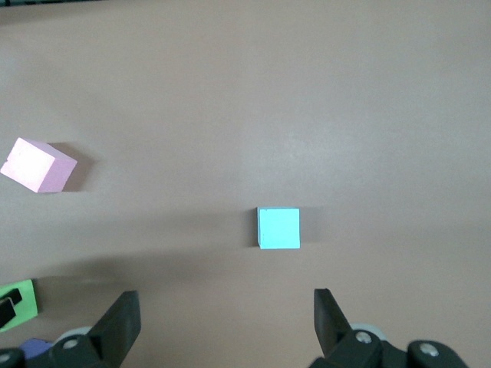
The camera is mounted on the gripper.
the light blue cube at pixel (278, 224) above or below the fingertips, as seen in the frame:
Above.
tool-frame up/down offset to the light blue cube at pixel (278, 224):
Down: 3 centimetres.
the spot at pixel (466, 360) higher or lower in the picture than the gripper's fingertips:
Lower.
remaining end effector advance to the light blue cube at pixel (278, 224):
27 centimetres.
